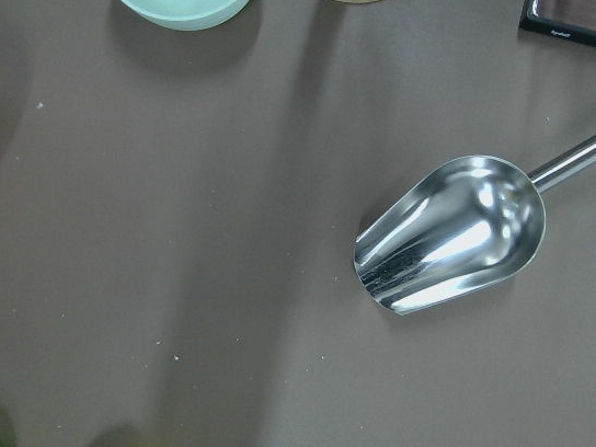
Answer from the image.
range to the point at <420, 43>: 433 millimeters.
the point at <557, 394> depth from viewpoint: 394 millimeters.
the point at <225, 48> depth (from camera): 442 millimeters.
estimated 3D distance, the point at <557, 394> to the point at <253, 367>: 241 millimeters.
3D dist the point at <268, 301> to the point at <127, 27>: 271 millimeters.
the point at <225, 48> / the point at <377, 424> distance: 338 millimeters.
